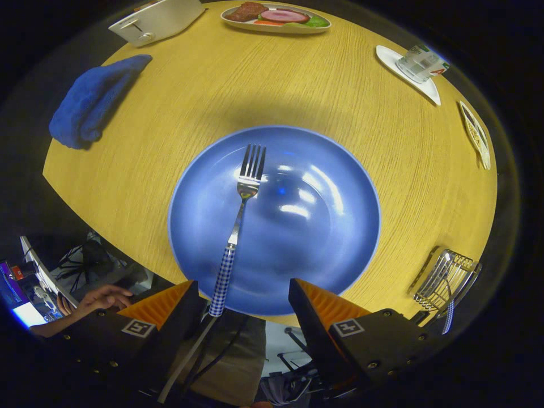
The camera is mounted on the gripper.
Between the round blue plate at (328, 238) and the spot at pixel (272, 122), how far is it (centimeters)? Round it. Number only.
15

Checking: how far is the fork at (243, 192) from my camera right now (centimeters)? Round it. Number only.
17

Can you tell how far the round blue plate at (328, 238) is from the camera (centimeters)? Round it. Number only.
18

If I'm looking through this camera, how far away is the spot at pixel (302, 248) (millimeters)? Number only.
186

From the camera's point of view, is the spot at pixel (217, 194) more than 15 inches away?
No.

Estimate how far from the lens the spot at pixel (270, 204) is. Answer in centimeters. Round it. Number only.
18

